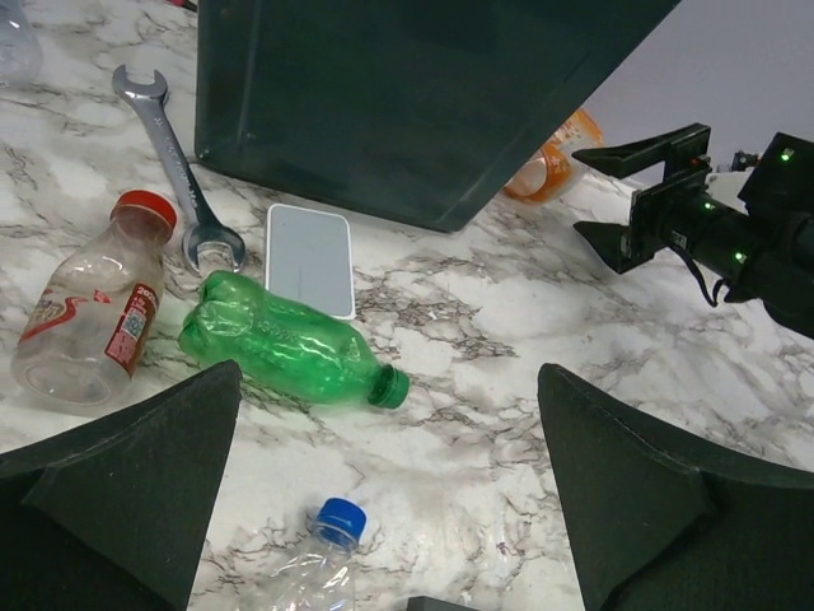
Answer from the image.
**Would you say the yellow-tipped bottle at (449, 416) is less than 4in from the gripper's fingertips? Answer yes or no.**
no yellow-tipped bottle in this image

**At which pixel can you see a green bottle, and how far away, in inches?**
(286, 341), 12.5in

